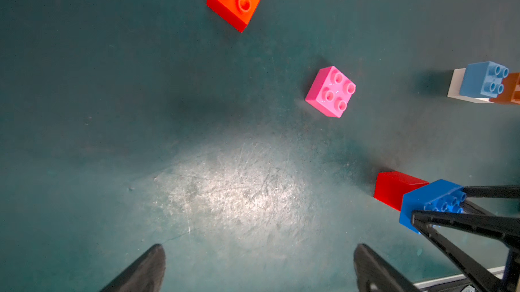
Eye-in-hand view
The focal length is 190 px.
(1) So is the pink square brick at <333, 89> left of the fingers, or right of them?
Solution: right
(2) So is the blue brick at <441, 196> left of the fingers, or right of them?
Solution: right
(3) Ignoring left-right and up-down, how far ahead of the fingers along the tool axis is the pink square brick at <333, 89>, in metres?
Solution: approx. 0.111 metres
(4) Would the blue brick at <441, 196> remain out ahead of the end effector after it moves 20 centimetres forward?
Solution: no
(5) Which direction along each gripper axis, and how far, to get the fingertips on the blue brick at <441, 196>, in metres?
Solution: 0.168 metres right, then 0.026 metres down, then 0.077 metres forward
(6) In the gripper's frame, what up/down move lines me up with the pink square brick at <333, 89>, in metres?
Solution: 0.058 metres up
